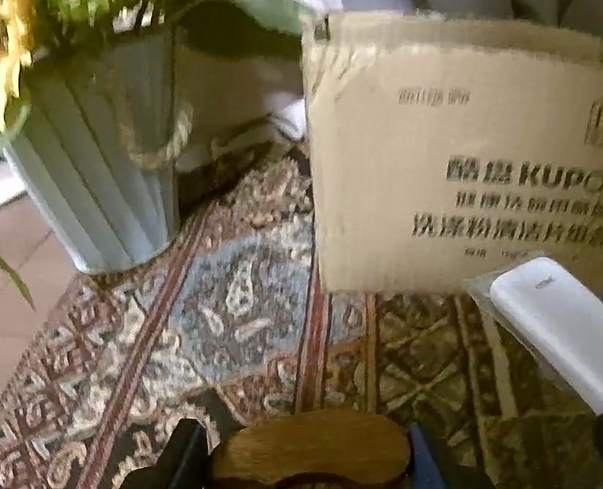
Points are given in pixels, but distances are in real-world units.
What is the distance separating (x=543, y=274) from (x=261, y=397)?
14.3 cm

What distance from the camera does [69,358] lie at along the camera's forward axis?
24.8cm

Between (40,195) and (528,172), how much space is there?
297mm

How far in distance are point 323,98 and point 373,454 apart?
0.500ft

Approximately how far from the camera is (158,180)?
0.304 m

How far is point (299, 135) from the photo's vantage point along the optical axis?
1.420 ft

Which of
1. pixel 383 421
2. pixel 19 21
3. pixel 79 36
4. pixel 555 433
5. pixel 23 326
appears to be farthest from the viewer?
pixel 23 326

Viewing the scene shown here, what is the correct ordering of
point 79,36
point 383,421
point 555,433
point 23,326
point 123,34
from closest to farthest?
1. point 383,421
2. point 555,433
3. point 79,36
4. point 123,34
5. point 23,326

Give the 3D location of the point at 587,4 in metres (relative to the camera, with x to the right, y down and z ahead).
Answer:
(0.231, -0.210, 0.280)

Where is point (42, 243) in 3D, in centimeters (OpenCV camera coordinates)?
(-24.1, -0.9, 37.4)

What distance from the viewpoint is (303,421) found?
0.370 feet

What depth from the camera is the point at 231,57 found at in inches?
14.81

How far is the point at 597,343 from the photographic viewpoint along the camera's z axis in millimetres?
125

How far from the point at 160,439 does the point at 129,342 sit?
7.6 cm

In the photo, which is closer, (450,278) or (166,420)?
(166,420)

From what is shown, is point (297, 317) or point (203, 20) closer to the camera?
point (297, 317)

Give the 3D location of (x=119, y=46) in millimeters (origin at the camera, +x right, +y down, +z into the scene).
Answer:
(-102, -116, 226)

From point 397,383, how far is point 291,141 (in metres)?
0.290

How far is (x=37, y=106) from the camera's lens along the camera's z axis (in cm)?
22.0

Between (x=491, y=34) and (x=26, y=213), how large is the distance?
483 mm

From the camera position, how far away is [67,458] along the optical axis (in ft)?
0.617

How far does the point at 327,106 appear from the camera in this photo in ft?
0.656

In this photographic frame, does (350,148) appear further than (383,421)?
Yes
